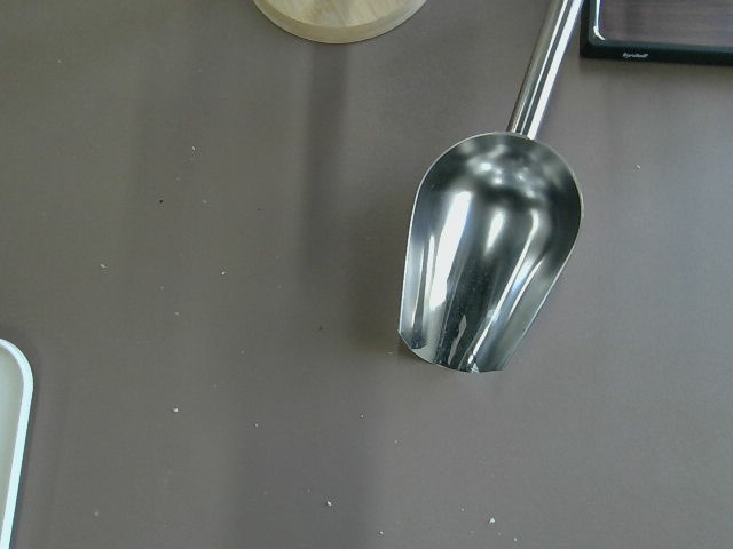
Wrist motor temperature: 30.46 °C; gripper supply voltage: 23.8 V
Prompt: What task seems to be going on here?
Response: It looks like some scooping task is being set up or done, though nothing is being scooped in this view.

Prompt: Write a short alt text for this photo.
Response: A shiny metal scoop lies on a brown surface dotted with small crumbs, with parts of other objects at the edges.

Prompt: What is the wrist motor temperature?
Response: The wrist motor temperature is 30.46 °C.

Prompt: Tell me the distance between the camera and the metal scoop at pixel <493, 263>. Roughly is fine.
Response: 13 inches.

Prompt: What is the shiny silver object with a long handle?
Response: A metal scoop

